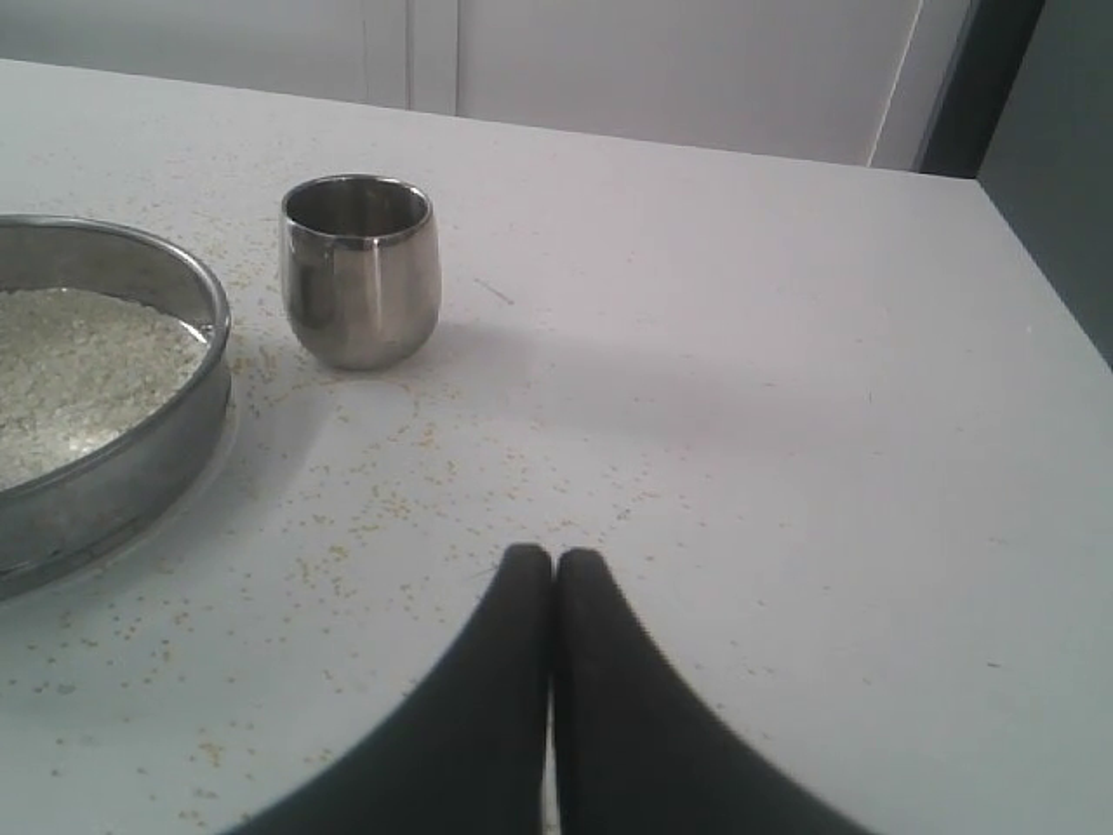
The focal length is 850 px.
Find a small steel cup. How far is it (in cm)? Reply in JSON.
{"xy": [360, 268], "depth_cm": 36.9}
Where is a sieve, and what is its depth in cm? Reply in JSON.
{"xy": [122, 472], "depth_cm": 29.9}
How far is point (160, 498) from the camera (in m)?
0.325
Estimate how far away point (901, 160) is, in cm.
101.5
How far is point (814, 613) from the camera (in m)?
0.318
